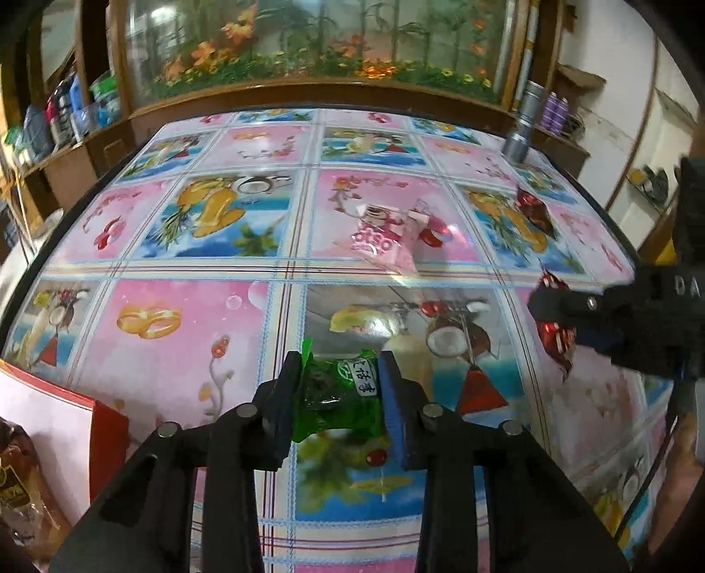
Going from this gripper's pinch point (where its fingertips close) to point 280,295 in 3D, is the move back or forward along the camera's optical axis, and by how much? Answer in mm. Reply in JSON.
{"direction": "forward", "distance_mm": 24}

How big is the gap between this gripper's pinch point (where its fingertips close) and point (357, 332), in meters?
0.02

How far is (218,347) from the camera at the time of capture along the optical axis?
131 millimetres

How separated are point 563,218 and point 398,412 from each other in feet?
1.13

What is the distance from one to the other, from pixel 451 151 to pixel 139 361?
0.41 meters

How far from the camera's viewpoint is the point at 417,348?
0.449 ft

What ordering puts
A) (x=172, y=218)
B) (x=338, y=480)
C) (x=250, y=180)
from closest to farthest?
(x=338, y=480) → (x=172, y=218) → (x=250, y=180)

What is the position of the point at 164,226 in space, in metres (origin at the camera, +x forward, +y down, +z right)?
(0.193, -0.053, -0.150)

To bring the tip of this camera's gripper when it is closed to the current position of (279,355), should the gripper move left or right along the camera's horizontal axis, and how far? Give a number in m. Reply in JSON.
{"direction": "left", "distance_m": 0.030}

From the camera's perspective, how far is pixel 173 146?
31.1 centimetres

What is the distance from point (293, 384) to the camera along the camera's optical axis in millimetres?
92

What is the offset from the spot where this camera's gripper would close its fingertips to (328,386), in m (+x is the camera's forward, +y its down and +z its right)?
(-0.026, 0.004, -0.004)

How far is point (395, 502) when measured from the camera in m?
0.09

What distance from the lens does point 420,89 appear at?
2.927 feet

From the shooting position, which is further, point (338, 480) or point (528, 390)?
point (528, 390)

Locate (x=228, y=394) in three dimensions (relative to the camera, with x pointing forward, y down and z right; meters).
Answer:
(0.116, 0.051, -0.053)

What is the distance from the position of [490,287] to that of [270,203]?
0.595ft

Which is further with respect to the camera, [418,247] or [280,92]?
[280,92]

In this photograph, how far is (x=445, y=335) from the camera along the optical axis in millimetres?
142

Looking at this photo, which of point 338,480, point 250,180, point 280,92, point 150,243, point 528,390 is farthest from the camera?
point 280,92

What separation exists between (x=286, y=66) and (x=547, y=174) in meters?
1.06

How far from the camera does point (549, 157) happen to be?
403 millimetres

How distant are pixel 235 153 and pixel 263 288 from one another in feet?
0.73

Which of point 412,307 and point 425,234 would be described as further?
point 425,234

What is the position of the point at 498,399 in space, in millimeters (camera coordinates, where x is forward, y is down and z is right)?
(118, 59, 85)

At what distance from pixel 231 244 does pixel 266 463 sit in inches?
6.06

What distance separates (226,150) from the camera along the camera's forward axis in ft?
0.95
